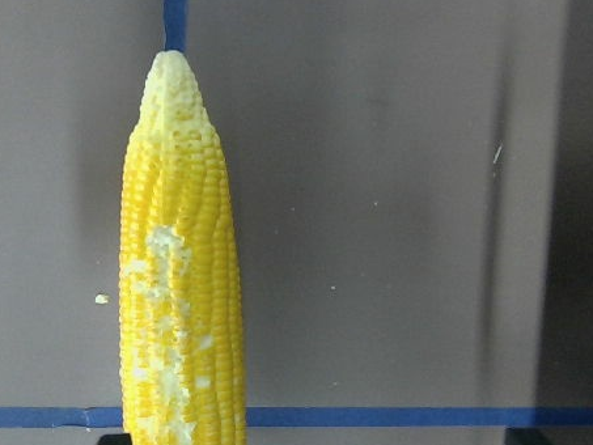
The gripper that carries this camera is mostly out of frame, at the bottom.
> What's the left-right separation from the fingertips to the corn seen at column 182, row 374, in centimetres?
left 4.6 cm
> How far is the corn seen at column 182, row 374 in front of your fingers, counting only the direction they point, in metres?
approx. 0.075 m
